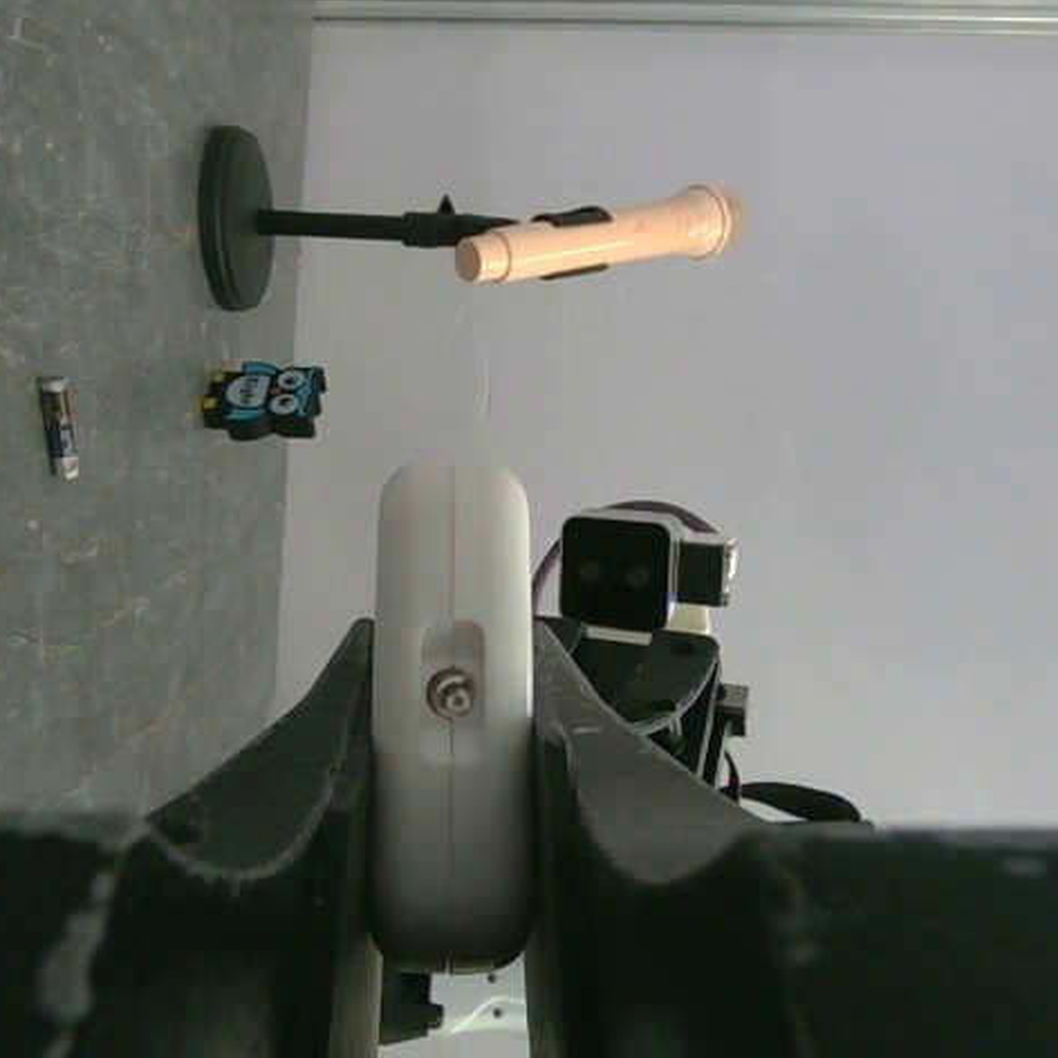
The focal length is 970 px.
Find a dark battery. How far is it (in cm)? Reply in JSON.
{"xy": [54, 406], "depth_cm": 39.3}
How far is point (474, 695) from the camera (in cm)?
10.5
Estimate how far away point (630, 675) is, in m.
0.31
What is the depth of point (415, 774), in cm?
10.2
